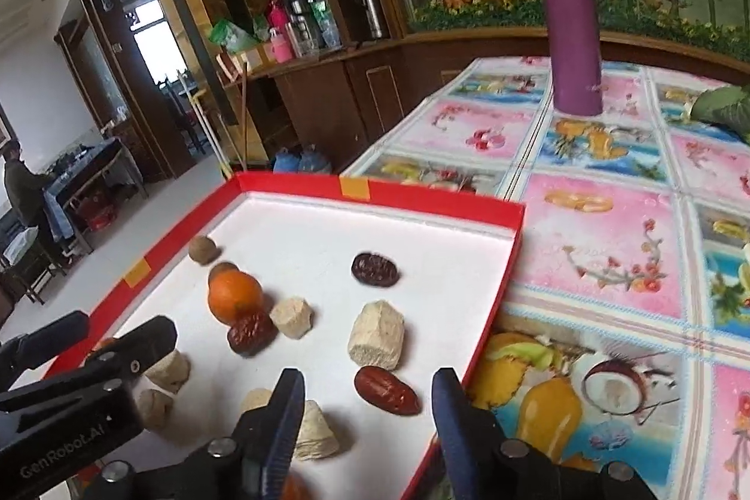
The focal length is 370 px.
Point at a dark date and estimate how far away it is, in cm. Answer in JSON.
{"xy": [375, 269], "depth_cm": 21.2}
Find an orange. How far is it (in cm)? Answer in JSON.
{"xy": [234, 296], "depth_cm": 19.7}
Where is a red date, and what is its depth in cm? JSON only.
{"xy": [252, 334], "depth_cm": 19.8}
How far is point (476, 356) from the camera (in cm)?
14.5
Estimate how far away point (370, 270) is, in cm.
21.3
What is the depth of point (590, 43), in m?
0.277
